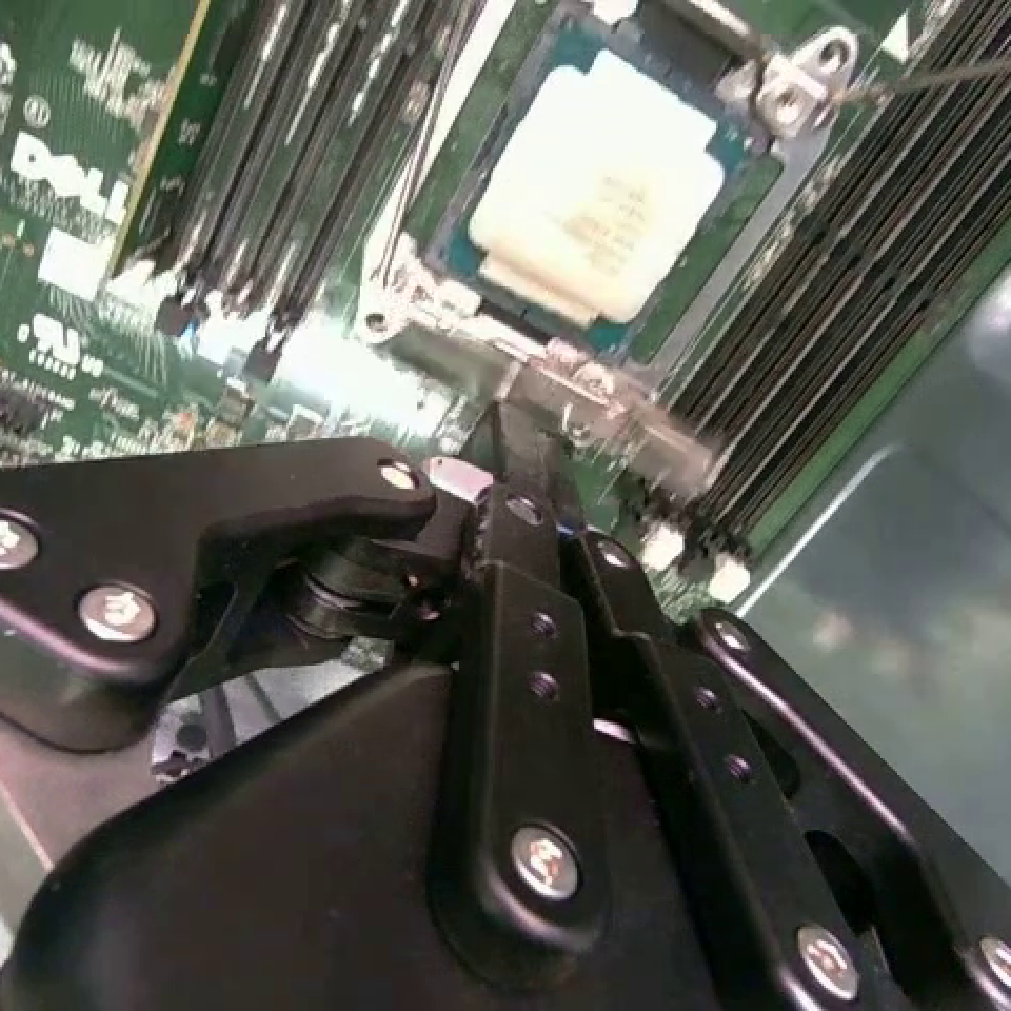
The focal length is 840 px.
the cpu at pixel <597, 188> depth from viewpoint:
6.8 inches
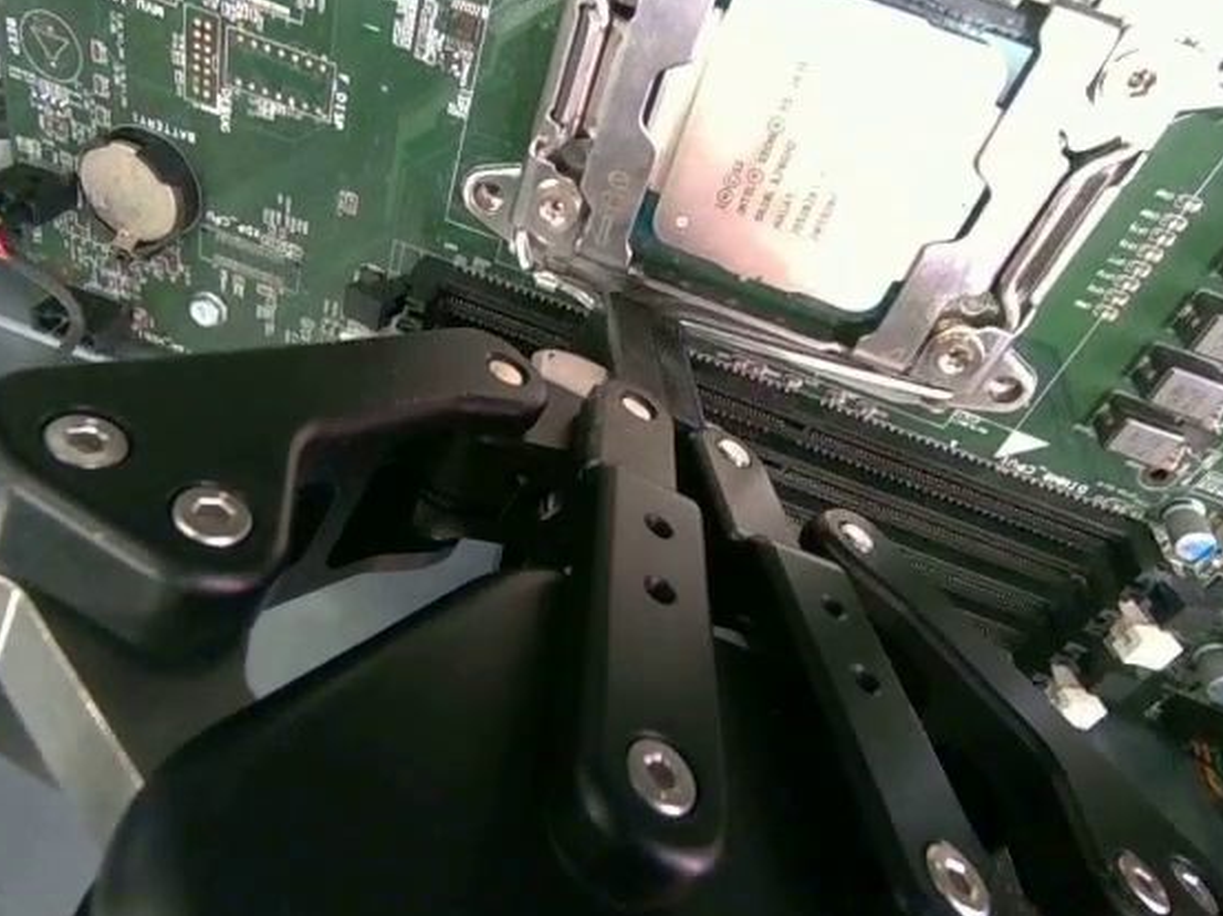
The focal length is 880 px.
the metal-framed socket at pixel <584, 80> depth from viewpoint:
5.2 inches
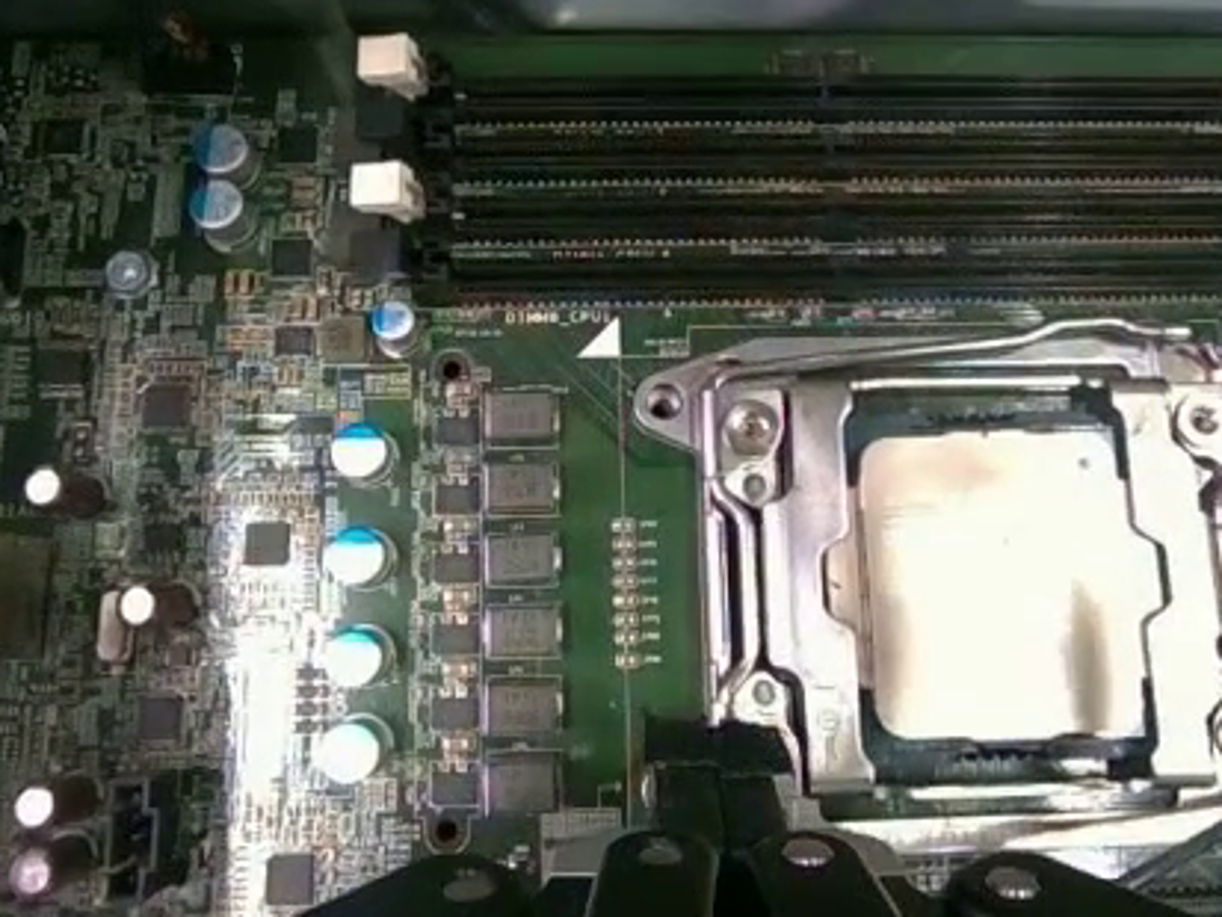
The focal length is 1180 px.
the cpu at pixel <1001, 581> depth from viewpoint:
6.7 inches
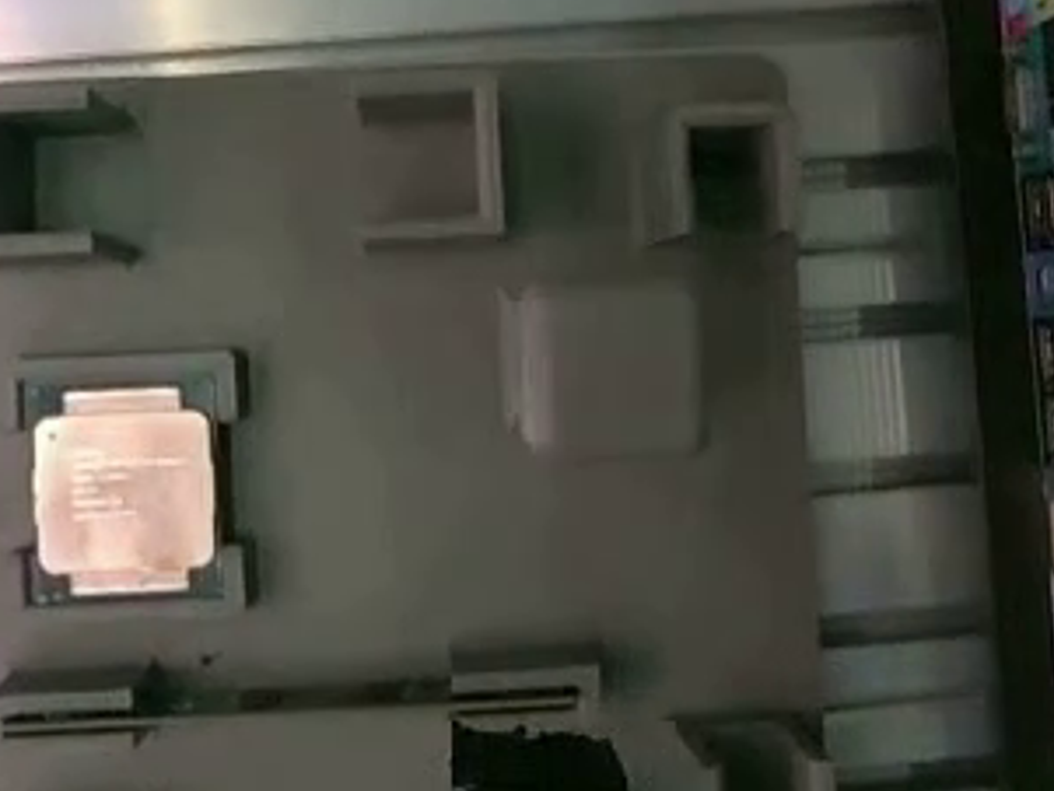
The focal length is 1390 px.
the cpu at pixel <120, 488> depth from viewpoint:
13.2 inches
